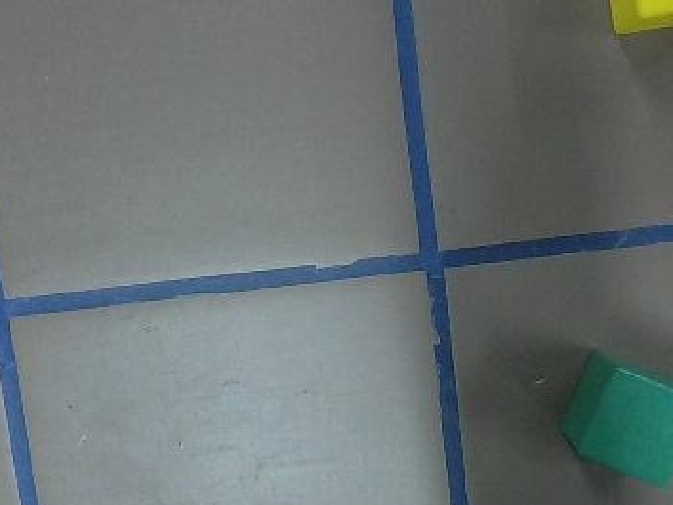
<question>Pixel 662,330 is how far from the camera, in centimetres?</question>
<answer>That's 47.3cm.</answer>
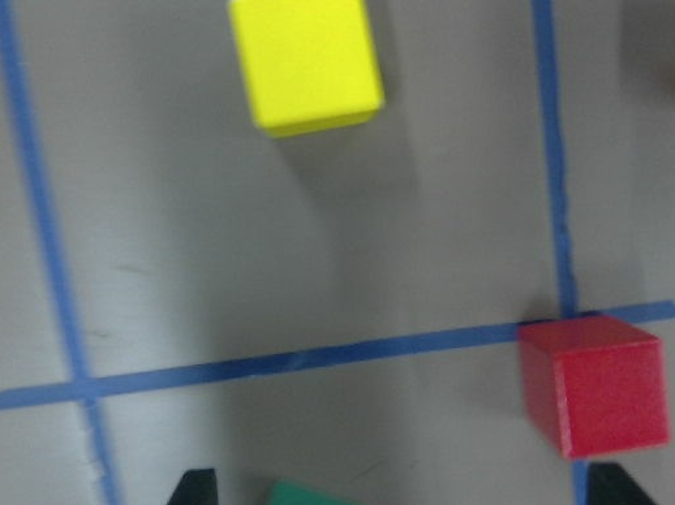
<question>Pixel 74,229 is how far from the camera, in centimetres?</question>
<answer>That's 28.4cm.</answer>
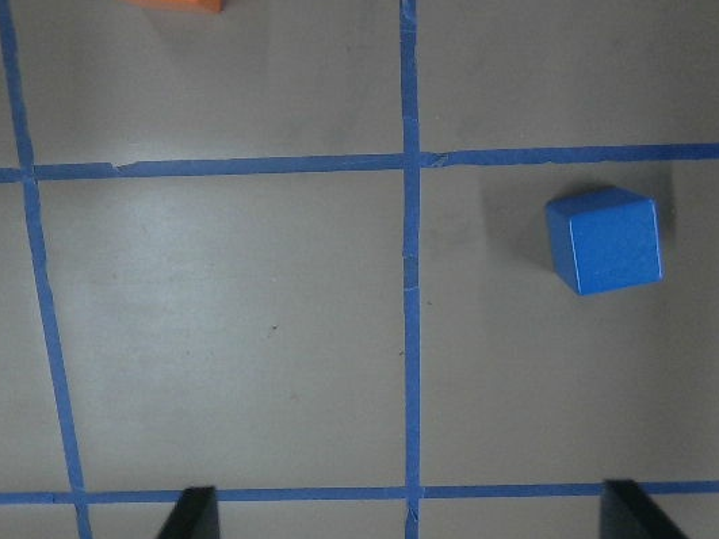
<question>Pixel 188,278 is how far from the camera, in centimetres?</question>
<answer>That's 41.9cm.</answer>
